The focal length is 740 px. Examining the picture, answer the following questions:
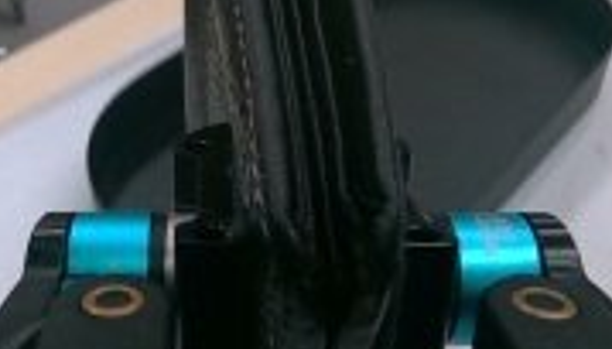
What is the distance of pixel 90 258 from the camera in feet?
0.287

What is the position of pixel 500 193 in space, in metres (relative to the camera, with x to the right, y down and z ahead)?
(0.075, 0.008, 0.303)

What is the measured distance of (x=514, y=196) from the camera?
12.74 inches

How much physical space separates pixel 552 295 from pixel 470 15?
37.6 cm

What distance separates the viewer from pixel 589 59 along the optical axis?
1.301 feet

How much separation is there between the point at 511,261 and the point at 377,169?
0.085ft

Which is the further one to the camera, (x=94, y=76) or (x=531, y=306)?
(x=94, y=76)

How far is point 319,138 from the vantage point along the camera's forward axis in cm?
7.4

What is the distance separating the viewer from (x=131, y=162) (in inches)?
12.64

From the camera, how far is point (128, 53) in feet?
1.336

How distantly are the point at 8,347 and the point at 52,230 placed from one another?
19 mm

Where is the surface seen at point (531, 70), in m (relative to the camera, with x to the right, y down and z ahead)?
(0.114, -0.053, 0.396)

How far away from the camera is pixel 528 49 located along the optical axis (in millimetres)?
411

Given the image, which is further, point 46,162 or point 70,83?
point 70,83

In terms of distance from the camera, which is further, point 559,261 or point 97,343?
point 559,261

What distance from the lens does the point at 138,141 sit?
0.327 m

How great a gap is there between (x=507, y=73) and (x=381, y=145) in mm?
338
